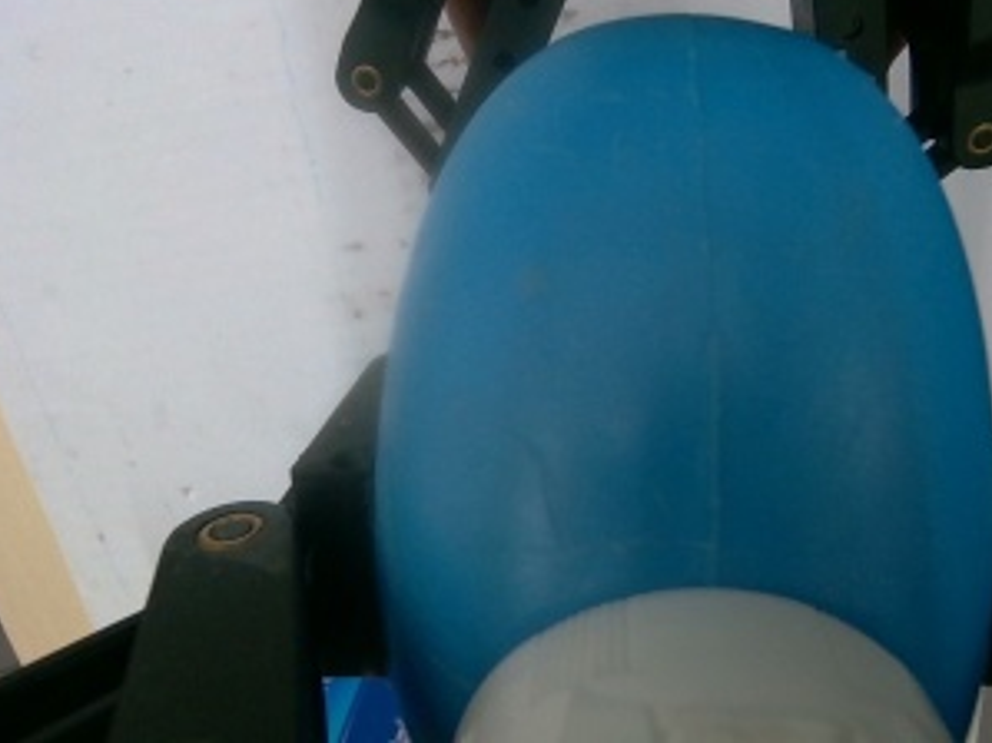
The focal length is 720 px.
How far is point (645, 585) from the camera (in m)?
0.062
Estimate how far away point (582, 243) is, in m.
0.068
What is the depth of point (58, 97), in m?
0.311
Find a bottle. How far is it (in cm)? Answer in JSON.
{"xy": [688, 363], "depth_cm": 6.5}
